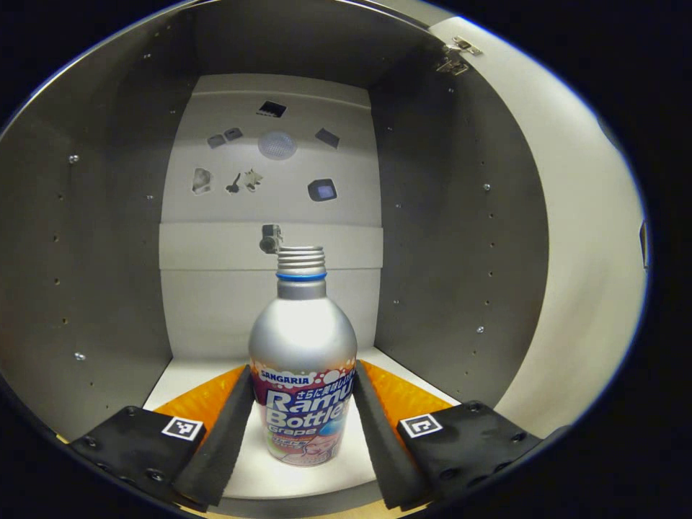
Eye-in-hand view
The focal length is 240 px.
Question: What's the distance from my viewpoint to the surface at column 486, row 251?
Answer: 0.206 metres

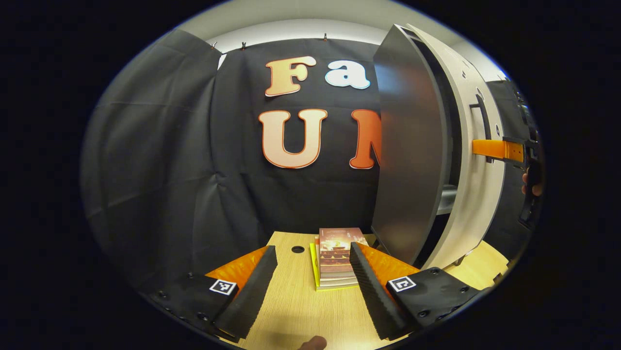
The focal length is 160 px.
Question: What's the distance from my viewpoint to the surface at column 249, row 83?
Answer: 0.671 metres

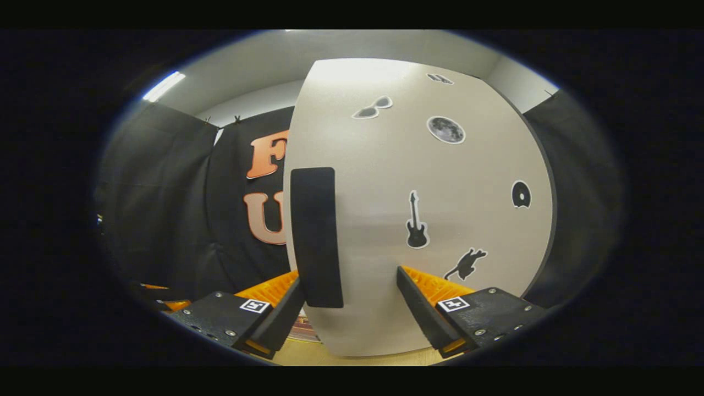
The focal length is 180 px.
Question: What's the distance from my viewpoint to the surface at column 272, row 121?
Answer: 0.932 metres

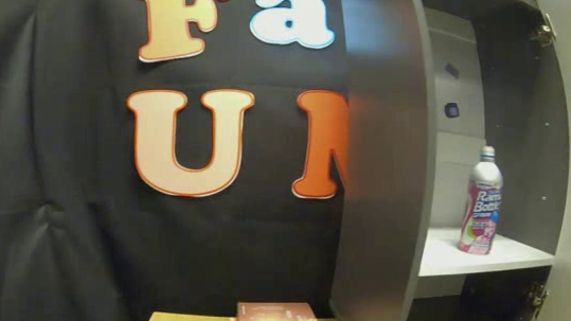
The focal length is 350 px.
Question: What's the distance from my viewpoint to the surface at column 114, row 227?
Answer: 0.854 metres

